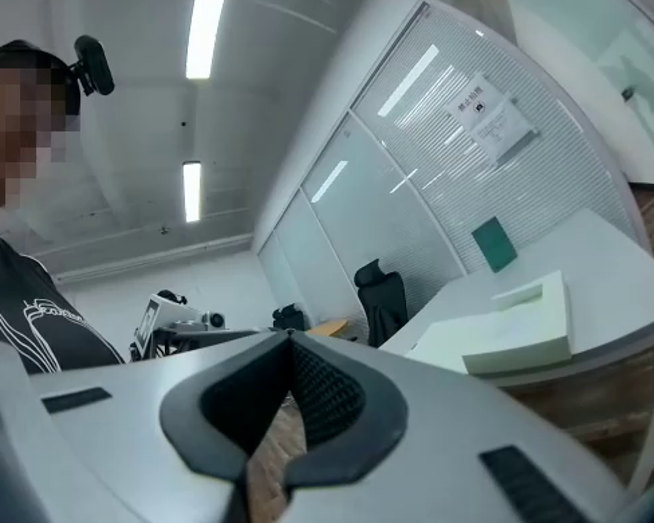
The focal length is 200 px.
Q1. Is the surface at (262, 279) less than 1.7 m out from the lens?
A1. No

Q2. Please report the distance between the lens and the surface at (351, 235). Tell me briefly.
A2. Roughly 2.1 m.

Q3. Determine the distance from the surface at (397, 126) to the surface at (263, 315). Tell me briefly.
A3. Roughly 3.9 m in a straight line.

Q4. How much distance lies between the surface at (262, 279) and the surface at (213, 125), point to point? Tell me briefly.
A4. roughly 3.1 m

